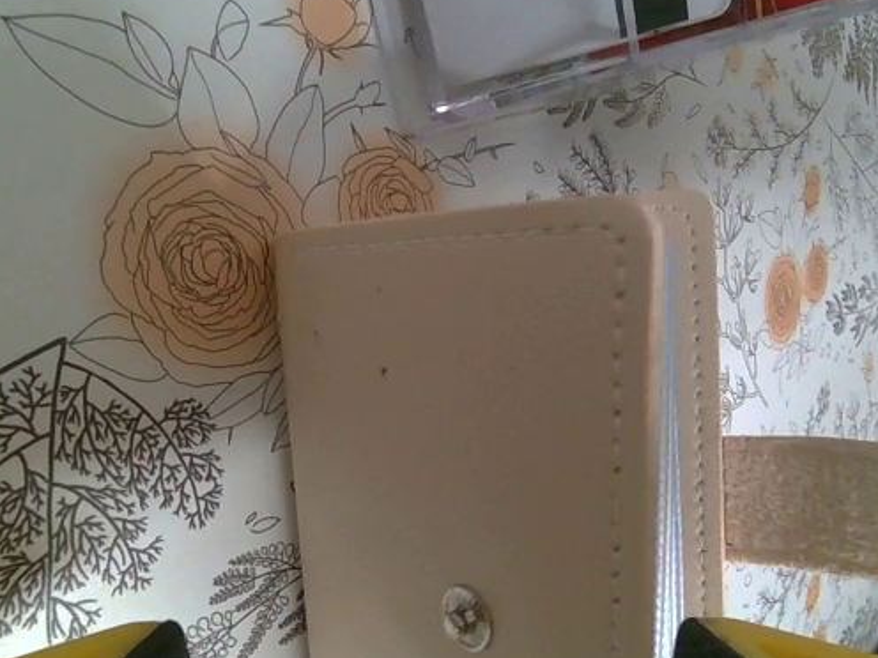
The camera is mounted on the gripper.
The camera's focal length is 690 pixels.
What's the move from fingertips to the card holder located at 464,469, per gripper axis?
0.005 meters to the right, 0.021 meters up and 0.013 meters forward
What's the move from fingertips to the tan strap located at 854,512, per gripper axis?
0.063 meters to the right, 0.013 meters up and 0.015 meters forward
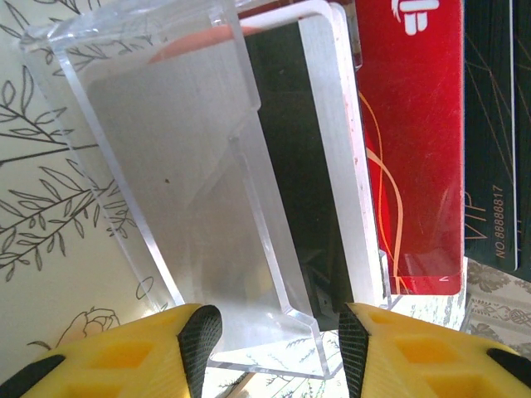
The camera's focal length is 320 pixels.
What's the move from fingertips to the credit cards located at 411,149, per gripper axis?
0.035 meters to the right, 0.047 meters up and 0.012 meters forward
